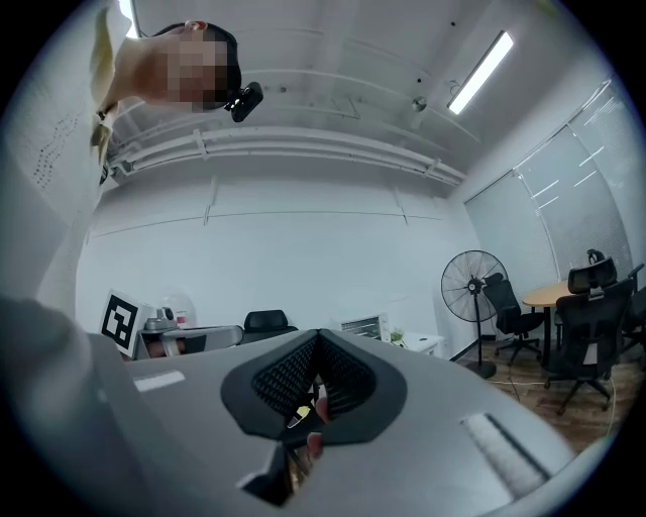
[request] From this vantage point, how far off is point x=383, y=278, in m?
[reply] 1.586 m
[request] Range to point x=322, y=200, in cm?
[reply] 171.7 cm
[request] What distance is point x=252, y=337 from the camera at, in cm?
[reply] 107.1 cm
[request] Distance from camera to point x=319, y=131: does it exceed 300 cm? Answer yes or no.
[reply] No
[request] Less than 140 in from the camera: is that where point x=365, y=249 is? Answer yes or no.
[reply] Yes
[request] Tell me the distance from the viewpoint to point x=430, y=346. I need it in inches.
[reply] 34.3 in
